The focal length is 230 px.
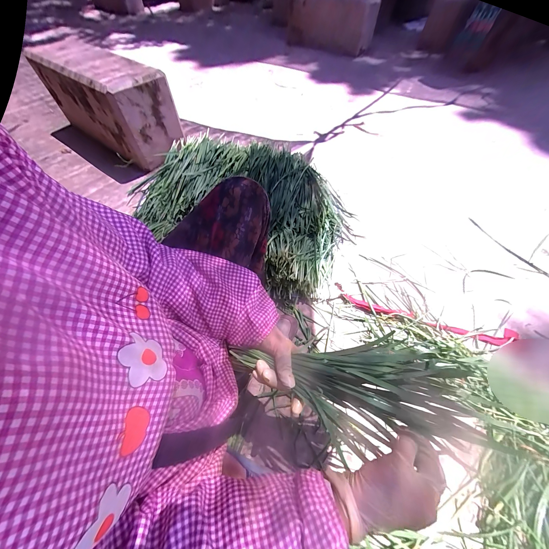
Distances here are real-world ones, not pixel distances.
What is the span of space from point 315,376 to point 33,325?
304mm

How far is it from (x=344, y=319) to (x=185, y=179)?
0.703m

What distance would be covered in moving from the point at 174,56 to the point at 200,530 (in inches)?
115.36

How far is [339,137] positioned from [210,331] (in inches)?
60.56

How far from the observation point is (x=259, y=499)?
0.767 ft

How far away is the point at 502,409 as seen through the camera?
538 mm

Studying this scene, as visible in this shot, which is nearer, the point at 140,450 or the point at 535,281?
the point at 140,450

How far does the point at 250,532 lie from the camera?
208 mm

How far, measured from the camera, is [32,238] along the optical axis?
150 mm

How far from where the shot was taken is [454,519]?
0.457m

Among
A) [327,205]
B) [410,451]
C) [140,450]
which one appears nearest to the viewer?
[140,450]

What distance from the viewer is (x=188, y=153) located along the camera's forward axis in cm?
84.6

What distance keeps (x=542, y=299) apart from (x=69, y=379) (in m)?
1.161

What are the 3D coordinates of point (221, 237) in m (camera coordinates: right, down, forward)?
(-0.093, -0.065, 0.402)

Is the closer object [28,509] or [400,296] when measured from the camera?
[28,509]

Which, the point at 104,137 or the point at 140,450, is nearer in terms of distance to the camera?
the point at 140,450

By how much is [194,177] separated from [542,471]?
113.4 centimetres

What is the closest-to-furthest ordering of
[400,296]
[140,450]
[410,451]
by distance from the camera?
[140,450], [410,451], [400,296]

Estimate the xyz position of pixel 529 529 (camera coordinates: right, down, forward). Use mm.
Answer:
(469, 469, 424)

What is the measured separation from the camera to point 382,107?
1723mm

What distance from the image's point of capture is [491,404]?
21.76 inches

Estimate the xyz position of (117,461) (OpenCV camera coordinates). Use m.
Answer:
(-0.113, 0.135, 0.166)

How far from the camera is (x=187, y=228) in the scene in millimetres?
409
